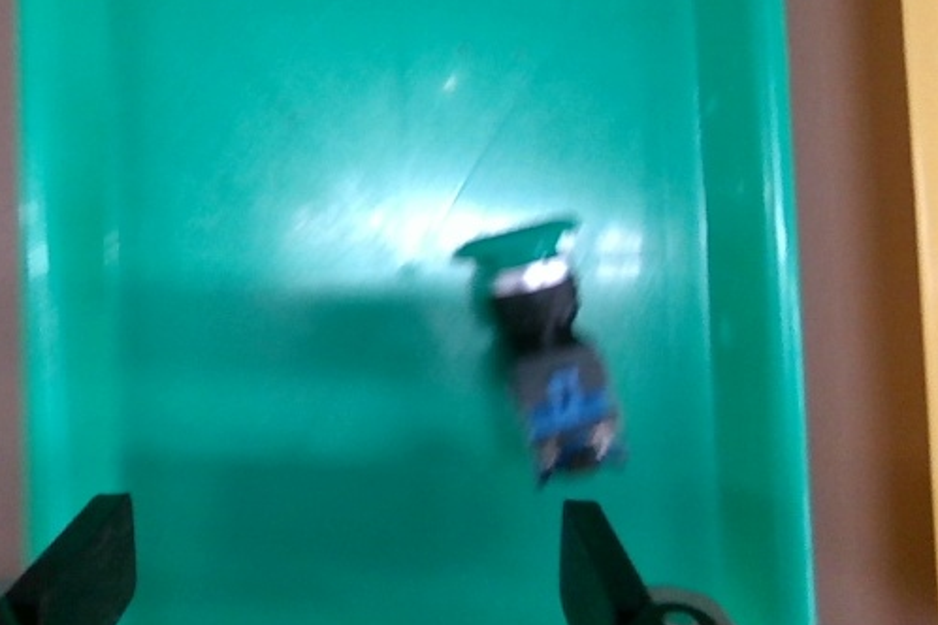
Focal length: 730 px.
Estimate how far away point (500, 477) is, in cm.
25.5
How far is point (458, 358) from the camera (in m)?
0.26
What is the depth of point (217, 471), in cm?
25.6
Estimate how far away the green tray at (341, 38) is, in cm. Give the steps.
Real size ≈ 24.9 cm
Edge pixels: (23, 254), (793, 241)
Size in the image = √((793 - 23)² + (254 - 241)²) = 770 px
Depth = focal length · real size / size in the image = 730 · 24.9 / 770 = 23.6 cm
